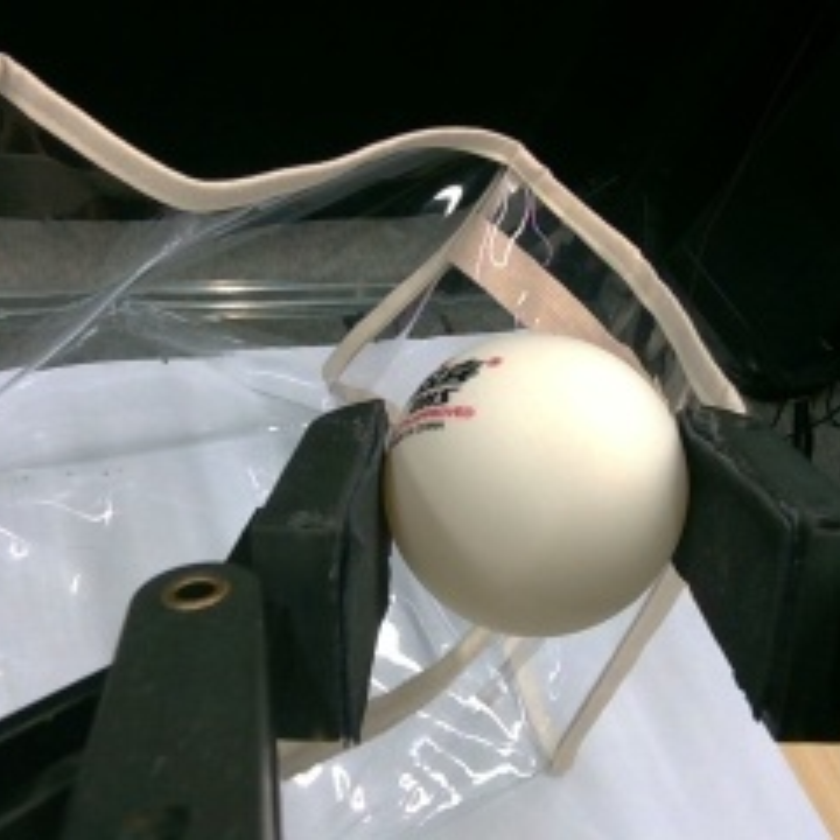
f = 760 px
<question>Would a 8.5 centimetres slot accommodate the white ping-pong ball widthwise?</question>
<answer>yes</answer>
<question>What distance separates the bag from the camera? Reply in plain English.</question>
<answer>36.2 centimetres from the camera.</answer>
<question>camera to the white ping-pong ball distance pls
Reply in plain English.</question>
<answer>Maybe 8.6 centimetres.</answer>
